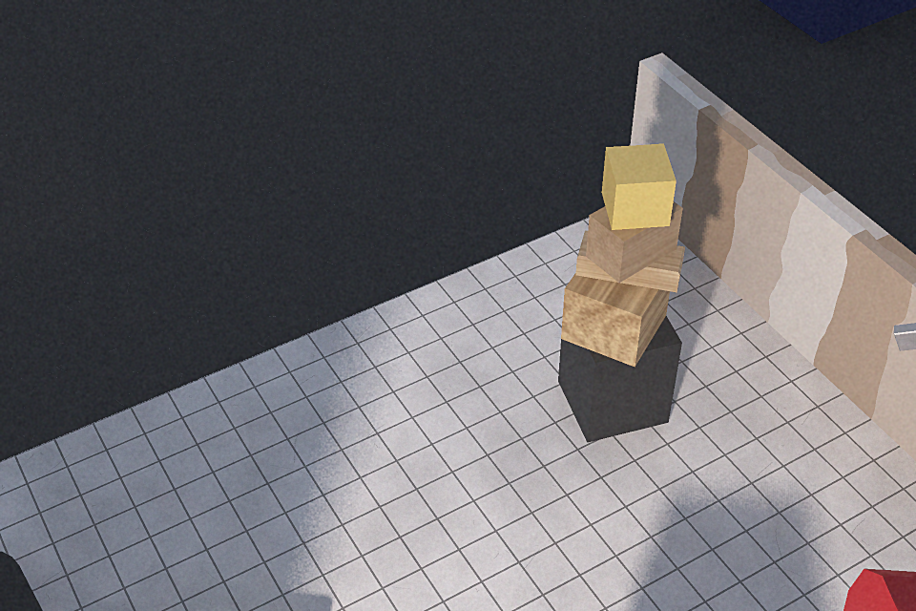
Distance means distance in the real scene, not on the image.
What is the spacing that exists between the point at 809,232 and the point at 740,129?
0.088 m

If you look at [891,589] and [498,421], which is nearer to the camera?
[891,589]

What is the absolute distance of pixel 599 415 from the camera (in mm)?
789

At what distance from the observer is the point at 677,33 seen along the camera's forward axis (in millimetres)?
2666

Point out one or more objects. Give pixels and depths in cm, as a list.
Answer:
- block (638, 186): 67.8 cm

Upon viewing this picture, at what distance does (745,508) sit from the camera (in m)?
0.768

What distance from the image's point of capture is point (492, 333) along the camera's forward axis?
873 millimetres

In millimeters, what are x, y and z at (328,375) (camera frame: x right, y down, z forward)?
(-87, 47, 847)

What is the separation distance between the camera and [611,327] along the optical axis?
737 millimetres

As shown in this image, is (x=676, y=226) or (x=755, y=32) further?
(x=755, y=32)

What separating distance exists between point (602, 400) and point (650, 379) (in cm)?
3.2

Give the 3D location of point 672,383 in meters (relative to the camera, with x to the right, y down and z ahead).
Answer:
(0.134, 0.049, 0.788)

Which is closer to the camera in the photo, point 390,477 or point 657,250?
point 657,250

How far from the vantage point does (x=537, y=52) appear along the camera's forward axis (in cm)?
262.0

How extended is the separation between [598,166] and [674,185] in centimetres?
169.3

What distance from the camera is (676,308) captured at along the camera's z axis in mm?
889

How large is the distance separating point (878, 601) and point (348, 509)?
419 mm

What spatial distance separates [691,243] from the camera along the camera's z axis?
927 millimetres
